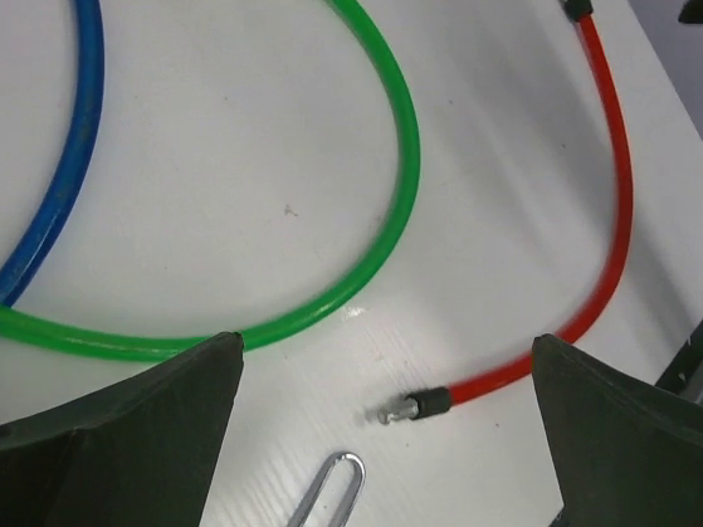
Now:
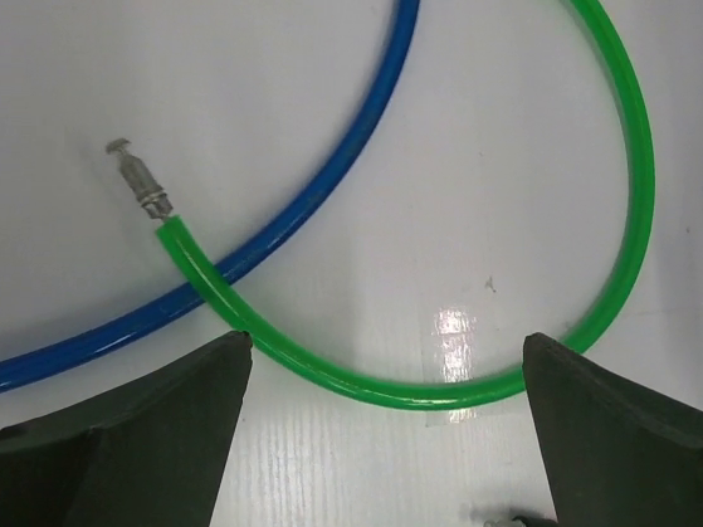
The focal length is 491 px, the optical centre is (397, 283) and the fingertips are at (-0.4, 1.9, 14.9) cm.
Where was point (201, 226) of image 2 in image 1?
out of view
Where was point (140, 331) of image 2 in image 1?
out of view
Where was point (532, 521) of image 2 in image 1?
[419, 394]
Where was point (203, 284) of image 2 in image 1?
out of view
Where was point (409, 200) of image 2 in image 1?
[170, 163]
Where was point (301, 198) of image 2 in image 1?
[49, 197]
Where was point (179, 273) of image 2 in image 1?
out of view
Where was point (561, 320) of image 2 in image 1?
[372, 216]
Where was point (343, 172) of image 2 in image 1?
[86, 161]
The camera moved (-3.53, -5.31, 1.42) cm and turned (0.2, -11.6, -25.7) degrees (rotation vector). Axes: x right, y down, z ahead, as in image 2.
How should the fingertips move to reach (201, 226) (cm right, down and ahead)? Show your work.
Match in image 1: out of view, so can't triangulate
Depth: about 22.2 cm
Right of the camera = (x - centre x) * depth / focal length = (201 - 397) * 22.2 / 491 = -8.9 cm
Down from the camera = (y - centre y) * depth / focal length = (226 - 283) * 22.2 / 491 = -2.6 cm
From the fingertips = (right, down, depth) - fingertips = (-8.9, -2.6, 22.2) - (-0.4, 1.9, 14.9) = (-8.5, -4.5, 7.3) cm
Between the fingers? no
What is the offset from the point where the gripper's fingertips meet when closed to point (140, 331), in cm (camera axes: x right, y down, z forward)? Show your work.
Match in image 1: out of view, so can't triangulate
Depth: about 20.3 cm
Right of the camera = (x - centre x) * depth / focal length = (140 - 397) * 20.3 / 491 = -10.6 cm
Down from the camera = (y - centre y) * depth / focal length = (331 - 283) * 20.3 / 491 = 2.0 cm
From the fingertips = (right, down, depth) - fingertips = (-10.6, 2.0, 20.3) - (-0.4, 1.9, 14.9) = (-10.2, 0.1, 5.4) cm
Between the fingers? no
